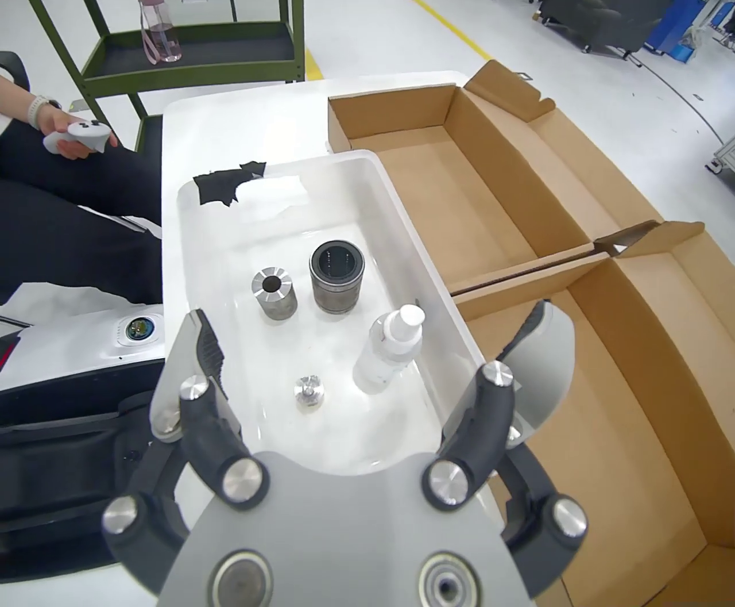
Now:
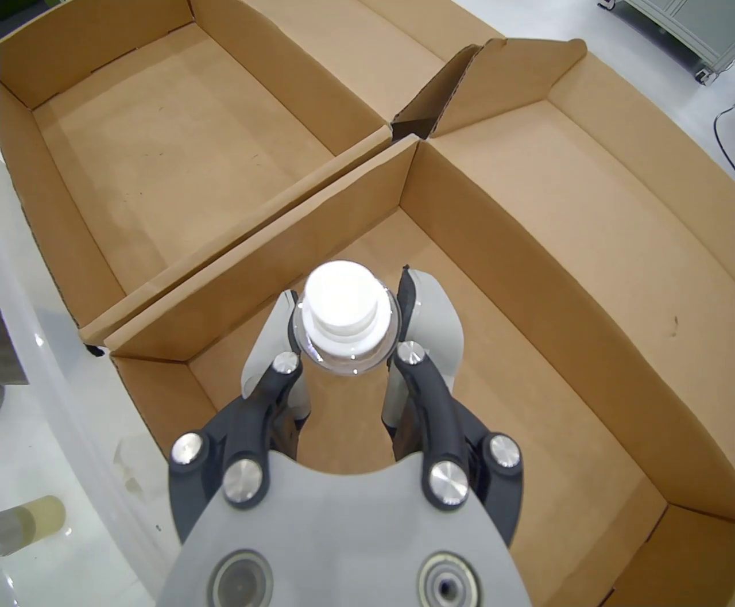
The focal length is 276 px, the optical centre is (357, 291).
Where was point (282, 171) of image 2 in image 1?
[494, 241]
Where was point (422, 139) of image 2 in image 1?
[611, 257]
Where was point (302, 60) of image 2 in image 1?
[538, 187]
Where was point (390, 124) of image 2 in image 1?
[593, 242]
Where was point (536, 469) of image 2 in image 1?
[630, 486]
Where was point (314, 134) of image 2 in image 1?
[516, 225]
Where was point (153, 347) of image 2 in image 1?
hidden
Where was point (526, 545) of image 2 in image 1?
[616, 534]
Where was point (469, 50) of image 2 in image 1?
[651, 222]
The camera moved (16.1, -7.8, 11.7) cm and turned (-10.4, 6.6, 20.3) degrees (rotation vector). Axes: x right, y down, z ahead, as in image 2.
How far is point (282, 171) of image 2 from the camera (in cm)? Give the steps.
In image 1: (494, 241)
Lens distortion: small
Without the rotation = (494, 241) rotated by (10.4, -6.6, -20.3) degrees = (430, 151)
Disparity in x = 430 - 282 = 148 px
Pixels from centre = 430 - 357 = 73 px
Depth = (focal length × move right - pixels from centre × move ahead) / disparity = (276 × 16.1 - 73 × 11.7) / 148 = (4443.6 - 854.1) / 148 = 3589.5 / 148 = 24.3 cm
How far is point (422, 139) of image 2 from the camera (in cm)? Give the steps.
In image 1: (611, 257)
Lens distortion: too large to triangulate
Depth ≈ 17.1 cm
